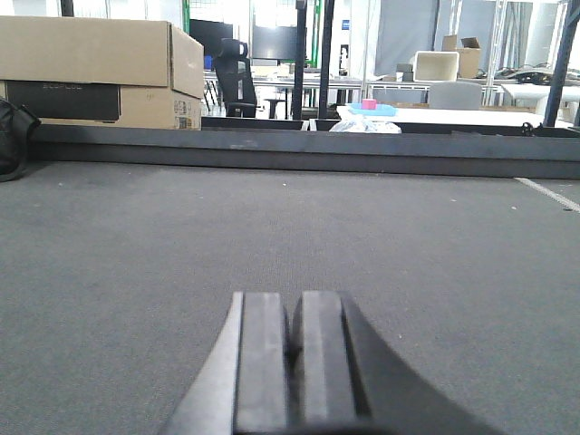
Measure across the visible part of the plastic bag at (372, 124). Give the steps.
True size ≈ 21.6 cm
Edge pixels: (337, 123), (396, 125)
Size in pixels = sqrt((396 - 337)^2 + (125 - 123)^2) = 59 px
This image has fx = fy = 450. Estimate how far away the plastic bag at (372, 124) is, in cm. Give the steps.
Depth = focal length * true size / size in pixels = 450 * 21.6 / 59 = 164.7 cm
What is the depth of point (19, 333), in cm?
38.4
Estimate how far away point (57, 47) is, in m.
0.922
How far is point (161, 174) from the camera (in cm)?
89.0
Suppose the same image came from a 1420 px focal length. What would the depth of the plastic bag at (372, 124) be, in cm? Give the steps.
Depth = focal length * true size / size in pixels = 1420 * 21.6 / 59 = 519.9 cm
